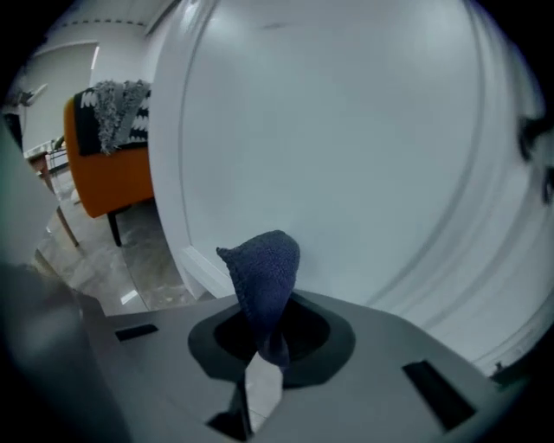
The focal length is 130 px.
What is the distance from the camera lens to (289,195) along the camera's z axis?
0.217ft

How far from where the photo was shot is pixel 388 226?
0.048 m

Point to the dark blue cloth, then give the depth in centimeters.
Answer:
[264, 272], 7.2 centimeters

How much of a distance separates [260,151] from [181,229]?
0.508 ft

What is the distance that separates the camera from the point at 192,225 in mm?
134

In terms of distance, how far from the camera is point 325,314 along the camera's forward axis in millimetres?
65

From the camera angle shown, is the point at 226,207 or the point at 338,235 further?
the point at 226,207

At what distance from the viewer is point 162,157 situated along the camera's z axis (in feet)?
0.366

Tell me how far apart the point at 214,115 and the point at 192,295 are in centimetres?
41.7

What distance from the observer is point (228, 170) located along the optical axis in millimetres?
78

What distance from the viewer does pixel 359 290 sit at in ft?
0.219

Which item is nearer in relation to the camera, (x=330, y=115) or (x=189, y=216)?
(x=330, y=115)

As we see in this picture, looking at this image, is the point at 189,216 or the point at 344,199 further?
the point at 189,216

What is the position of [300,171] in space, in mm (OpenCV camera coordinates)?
(12, -24, 58)

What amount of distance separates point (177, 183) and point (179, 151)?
0.035 m

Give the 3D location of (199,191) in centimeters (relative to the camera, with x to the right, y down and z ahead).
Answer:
(-6.6, -2.8, 10.3)

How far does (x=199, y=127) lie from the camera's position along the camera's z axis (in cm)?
7.4

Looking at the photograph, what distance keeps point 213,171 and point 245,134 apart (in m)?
0.037
